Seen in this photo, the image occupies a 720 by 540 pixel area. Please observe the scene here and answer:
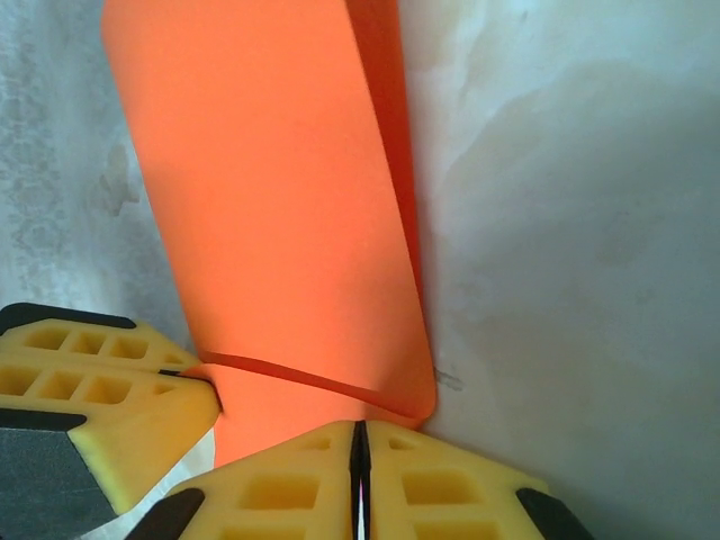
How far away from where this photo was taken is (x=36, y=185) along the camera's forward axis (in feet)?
0.964

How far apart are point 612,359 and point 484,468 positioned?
0.084ft

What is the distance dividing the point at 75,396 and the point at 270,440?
5.4cm

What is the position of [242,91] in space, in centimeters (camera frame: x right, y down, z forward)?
(-2.7, -4.2, 10.0)

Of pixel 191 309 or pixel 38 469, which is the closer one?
pixel 38 469

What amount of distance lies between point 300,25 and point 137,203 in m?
0.118

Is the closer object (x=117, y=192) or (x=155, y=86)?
(x=155, y=86)

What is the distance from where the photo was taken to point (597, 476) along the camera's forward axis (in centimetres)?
6.4

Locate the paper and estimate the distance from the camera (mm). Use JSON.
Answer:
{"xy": [271, 191], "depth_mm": 104}

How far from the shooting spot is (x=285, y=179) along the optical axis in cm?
9.9

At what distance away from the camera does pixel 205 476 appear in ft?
0.221

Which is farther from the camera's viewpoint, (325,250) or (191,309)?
(191,309)

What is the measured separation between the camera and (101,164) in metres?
0.193

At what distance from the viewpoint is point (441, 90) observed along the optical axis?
71 mm

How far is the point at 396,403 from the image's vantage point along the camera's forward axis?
3.51 inches

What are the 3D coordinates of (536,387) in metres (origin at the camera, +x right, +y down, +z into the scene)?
(0.027, 0.017, 0.068)

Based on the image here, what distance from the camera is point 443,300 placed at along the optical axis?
0.078m
